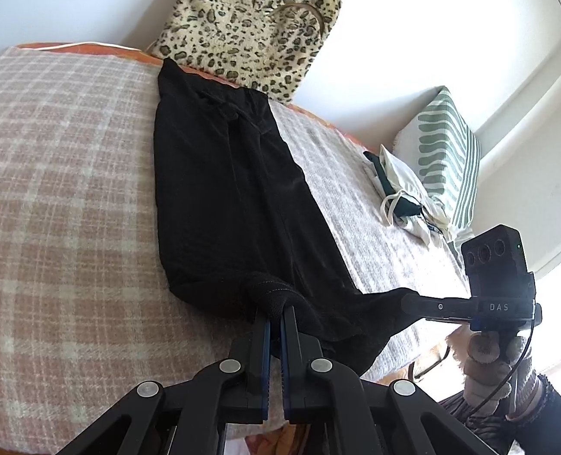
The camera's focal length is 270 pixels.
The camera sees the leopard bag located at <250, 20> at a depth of 45.4 cm.
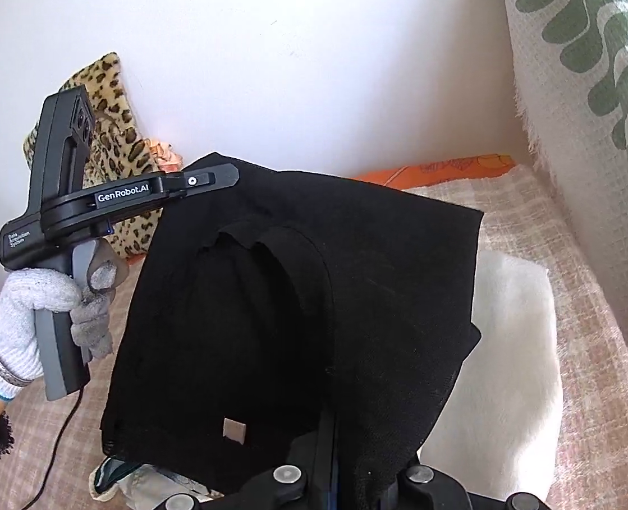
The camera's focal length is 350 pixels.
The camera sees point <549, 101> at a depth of 26.8 cm.
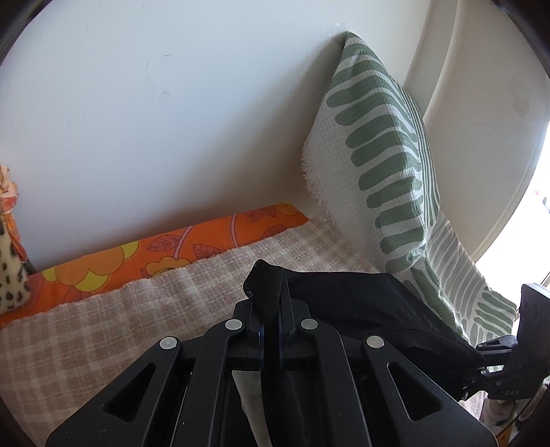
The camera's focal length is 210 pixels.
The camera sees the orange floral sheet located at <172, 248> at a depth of 26.5 cm.
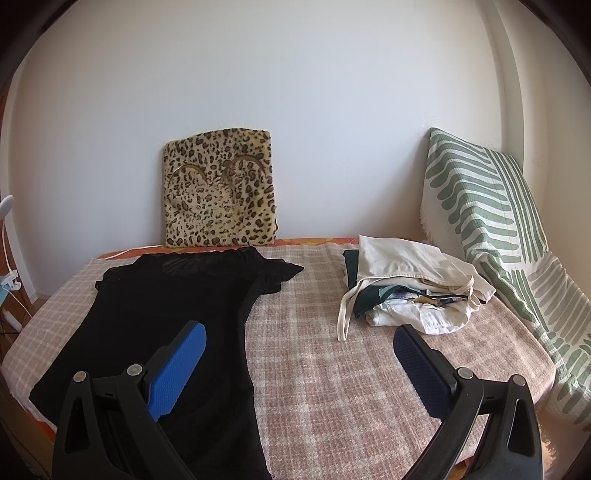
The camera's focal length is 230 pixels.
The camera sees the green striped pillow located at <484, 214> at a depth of 52.2 cm.
